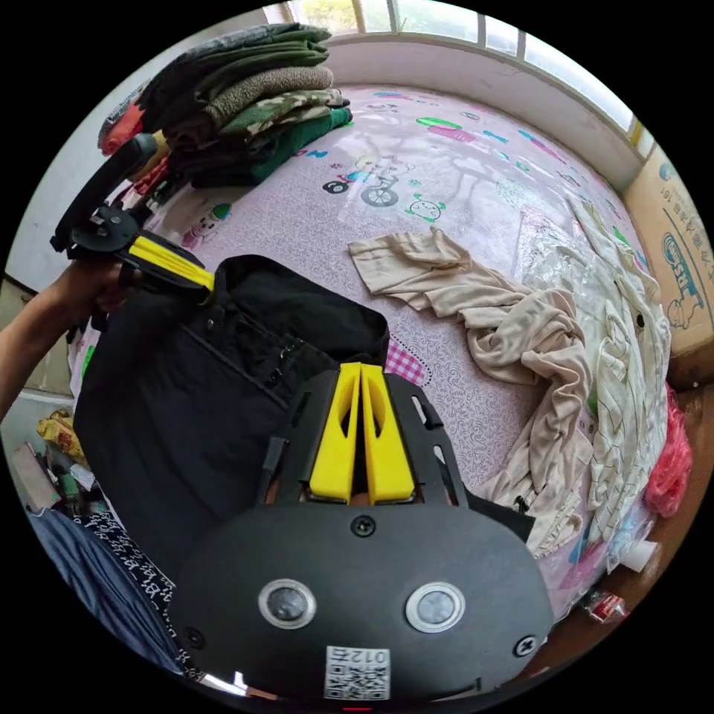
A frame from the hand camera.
Operator: How far away from the viewer does point (413, 372) sit?
Robot: 12.6 inches
Operator: How far apart, point to point, are point (384, 248) and point (294, 544)?
Robot: 16.5 inches
Operator: Depth reading at point (450, 320)?
Robot: 13.0 inches
